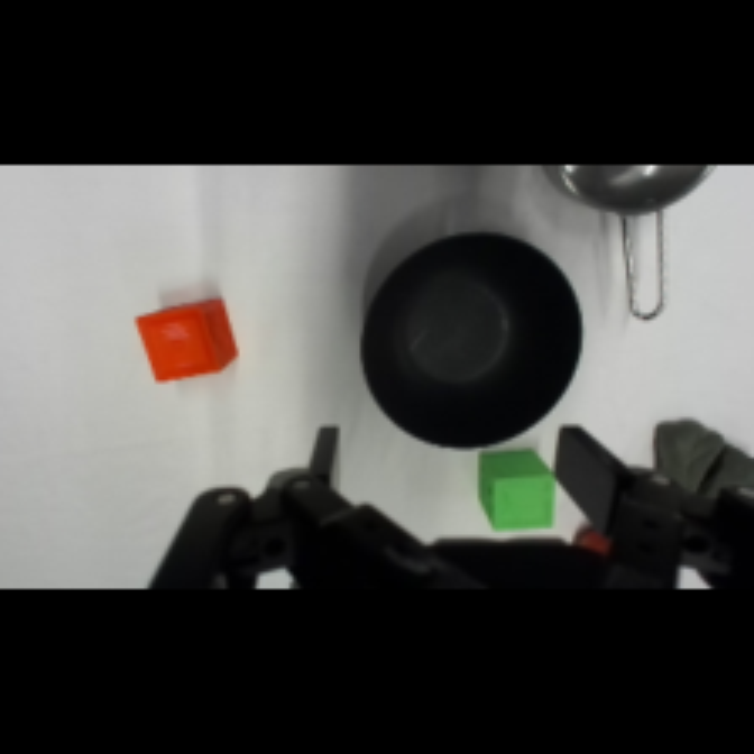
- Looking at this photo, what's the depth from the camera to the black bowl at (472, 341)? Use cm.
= 38.0
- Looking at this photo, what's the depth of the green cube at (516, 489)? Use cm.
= 37.4
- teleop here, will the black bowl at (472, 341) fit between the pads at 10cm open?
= No.
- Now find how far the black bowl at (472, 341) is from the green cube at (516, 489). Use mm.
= 143
